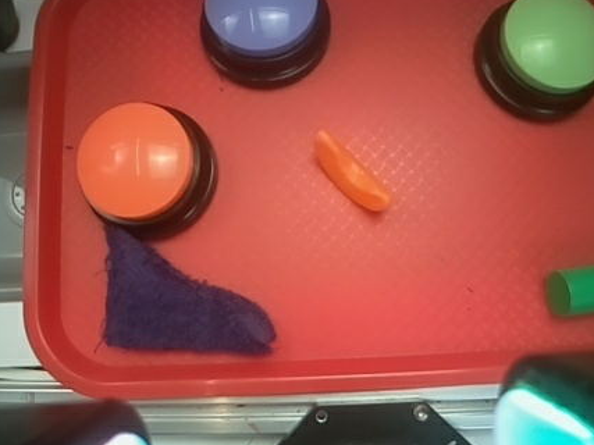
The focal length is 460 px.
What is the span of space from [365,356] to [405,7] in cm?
23.8

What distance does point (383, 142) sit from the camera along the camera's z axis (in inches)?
11.98

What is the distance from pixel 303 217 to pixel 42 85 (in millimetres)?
194

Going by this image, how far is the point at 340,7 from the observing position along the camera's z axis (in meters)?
0.32

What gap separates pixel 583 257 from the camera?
0.939ft

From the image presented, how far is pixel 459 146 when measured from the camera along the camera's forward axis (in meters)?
0.30

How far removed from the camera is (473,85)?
1.013 feet

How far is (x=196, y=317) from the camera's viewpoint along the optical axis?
11.15 inches

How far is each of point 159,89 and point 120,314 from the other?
15.0cm

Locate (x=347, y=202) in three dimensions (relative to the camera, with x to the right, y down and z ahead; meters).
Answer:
(0.032, -0.013, 0.298)

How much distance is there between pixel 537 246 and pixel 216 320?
0.21 meters

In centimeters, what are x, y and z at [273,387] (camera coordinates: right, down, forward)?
(-1.5, 10.0, 27.4)

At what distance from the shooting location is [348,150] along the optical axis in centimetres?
30.4

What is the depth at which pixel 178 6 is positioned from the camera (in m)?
0.33

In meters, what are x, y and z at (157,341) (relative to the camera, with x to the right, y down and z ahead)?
(-0.087, 0.073, 0.284)

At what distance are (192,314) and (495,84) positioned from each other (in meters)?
0.24

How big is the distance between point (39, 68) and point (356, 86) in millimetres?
212

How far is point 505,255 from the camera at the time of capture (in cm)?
28.9
